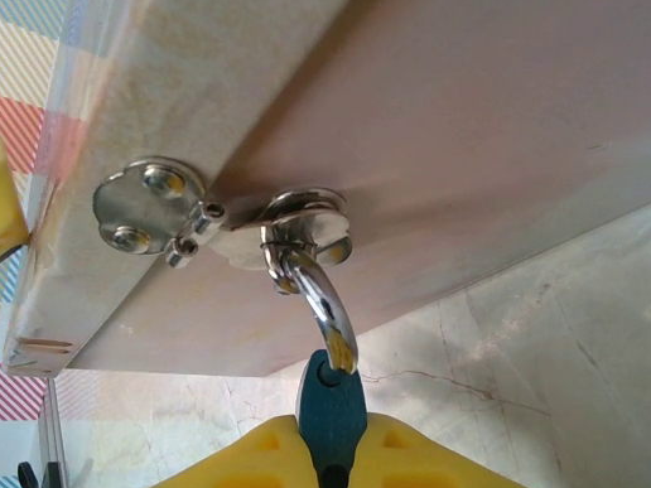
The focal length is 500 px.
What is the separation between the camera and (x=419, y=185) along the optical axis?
74 millimetres

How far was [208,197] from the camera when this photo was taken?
0.220 feet

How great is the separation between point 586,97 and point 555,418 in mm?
61

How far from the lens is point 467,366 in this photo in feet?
0.364

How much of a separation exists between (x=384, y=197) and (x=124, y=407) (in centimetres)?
32.7

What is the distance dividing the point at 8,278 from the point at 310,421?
713mm

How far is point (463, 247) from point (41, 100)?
698mm

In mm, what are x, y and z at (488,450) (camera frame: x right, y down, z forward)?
(34, 43, 102)

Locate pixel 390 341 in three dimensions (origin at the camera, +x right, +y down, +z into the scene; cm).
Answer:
(1.8, 2.6, 13.3)

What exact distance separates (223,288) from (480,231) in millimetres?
50

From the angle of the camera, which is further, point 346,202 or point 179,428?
point 179,428

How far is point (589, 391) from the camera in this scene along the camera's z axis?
0.288 feet

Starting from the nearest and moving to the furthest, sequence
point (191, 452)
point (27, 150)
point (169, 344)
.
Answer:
point (169, 344)
point (191, 452)
point (27, 150)

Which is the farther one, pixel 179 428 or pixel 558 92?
pixel 179 428

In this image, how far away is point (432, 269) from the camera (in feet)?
0.338

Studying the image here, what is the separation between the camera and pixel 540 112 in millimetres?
63

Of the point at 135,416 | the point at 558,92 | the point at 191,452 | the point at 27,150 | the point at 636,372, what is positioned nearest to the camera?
the point at 558,92

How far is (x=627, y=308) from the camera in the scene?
0.085m

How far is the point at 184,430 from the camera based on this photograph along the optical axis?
0.242 metres

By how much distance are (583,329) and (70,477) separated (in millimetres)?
505

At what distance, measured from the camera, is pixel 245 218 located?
7.4 centimetres

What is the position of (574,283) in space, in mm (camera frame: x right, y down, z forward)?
(48, 7, 94)
